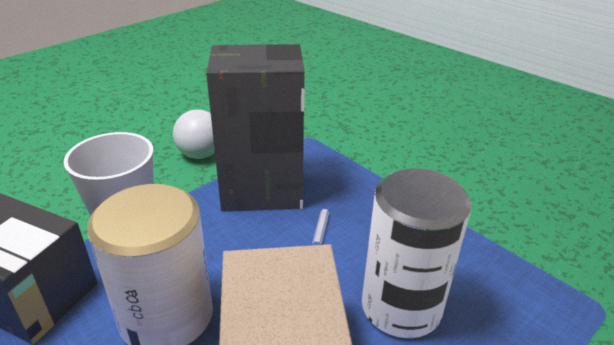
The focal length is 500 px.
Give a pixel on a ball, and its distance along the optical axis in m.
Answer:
[194,134], 0.557 m

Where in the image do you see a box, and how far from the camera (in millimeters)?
(258, 125), 458 millimeters

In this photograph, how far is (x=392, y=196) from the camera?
34.3 cm

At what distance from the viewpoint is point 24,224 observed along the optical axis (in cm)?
38.9

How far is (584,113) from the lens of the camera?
2.305 ft

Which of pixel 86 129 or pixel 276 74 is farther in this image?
pixel 86 129

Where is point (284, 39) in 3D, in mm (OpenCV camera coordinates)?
(-40, -241, 911)

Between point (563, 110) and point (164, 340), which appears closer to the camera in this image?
point (164, 340)

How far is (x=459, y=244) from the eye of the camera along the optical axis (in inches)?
13.70

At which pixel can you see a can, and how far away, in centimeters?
(413, 250), 33.6 centimeters

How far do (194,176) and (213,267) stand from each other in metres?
0.145

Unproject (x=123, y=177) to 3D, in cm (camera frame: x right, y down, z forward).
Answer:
(-15.5, 0.4, 42.3)

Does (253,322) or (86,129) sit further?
(86,129)

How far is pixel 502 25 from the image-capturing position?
2.650ft

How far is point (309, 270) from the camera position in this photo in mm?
356

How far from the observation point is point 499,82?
30.67 inches

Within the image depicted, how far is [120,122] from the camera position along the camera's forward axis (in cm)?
65.9

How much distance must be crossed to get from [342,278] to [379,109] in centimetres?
32.3

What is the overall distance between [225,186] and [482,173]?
0.294 metres

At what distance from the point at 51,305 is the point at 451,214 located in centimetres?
30.8
